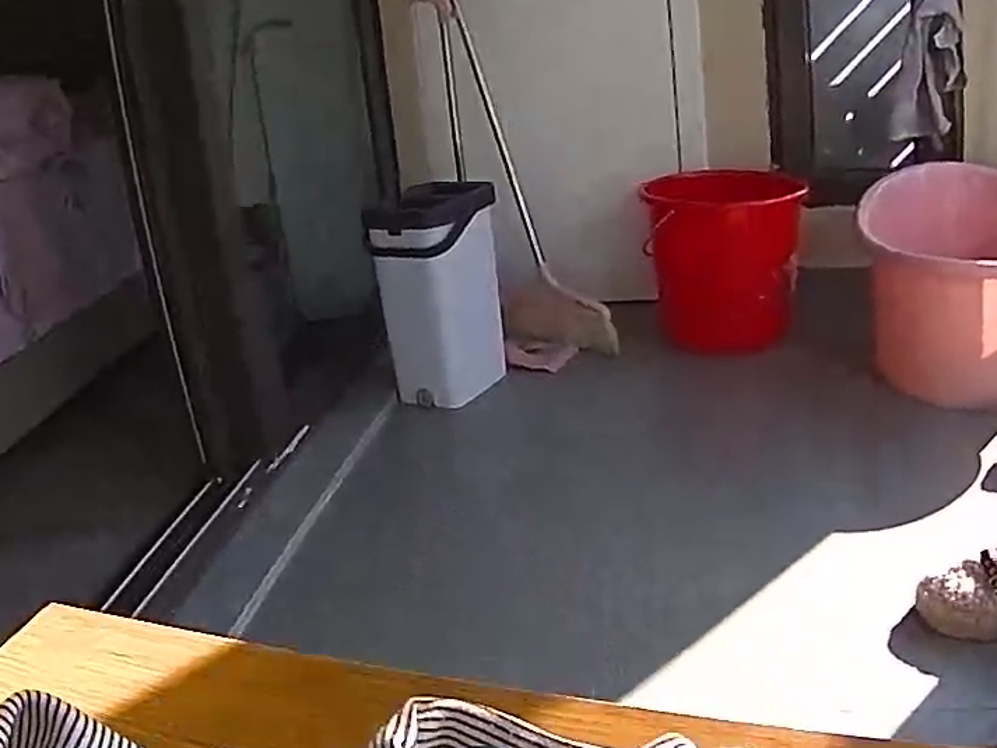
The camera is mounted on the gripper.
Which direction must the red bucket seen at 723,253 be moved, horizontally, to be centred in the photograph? left
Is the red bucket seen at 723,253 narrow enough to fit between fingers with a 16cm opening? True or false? false
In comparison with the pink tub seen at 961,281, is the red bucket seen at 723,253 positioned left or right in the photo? left
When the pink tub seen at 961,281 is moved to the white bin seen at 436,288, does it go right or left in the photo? left
